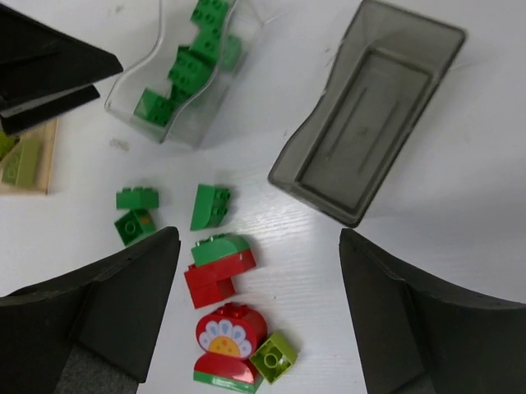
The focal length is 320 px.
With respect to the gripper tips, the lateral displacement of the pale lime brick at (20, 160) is 29.4 centimeters to the left.
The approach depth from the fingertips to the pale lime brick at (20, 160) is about 19.4 centimeters.
